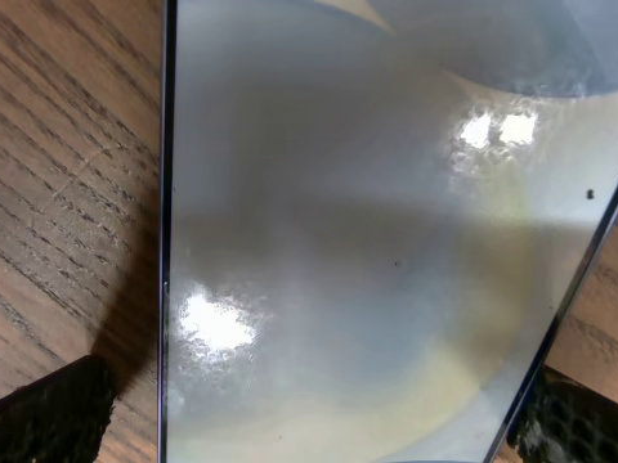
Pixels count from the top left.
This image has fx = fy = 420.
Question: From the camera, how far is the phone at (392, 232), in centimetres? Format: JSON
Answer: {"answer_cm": 8.4}

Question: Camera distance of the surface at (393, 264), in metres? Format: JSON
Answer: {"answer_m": 0.086}

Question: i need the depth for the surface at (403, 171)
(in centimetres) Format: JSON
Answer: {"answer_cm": 7.9}

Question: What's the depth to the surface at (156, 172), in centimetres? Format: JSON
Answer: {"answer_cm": 7.9}

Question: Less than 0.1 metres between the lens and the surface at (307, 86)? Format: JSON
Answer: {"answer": true}

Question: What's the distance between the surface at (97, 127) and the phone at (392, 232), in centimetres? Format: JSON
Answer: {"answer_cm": 5.9}

